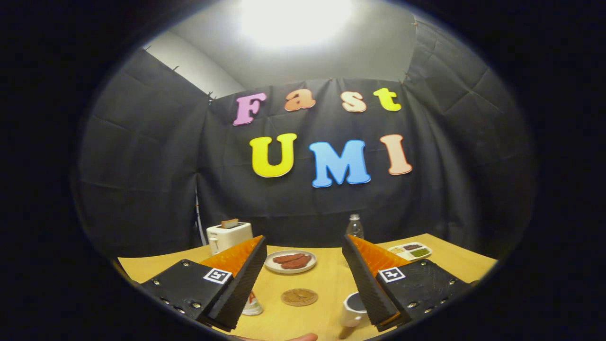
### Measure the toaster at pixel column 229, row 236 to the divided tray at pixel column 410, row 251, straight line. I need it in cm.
66.8 cm

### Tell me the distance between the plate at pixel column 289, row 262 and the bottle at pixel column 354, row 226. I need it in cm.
26.2 cm

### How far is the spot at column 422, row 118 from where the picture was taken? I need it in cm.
76.2 cm

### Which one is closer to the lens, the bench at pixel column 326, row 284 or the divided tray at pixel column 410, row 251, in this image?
The bench

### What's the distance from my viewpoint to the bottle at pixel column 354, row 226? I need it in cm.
44.0 cm

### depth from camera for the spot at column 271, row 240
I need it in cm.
81.8 cm

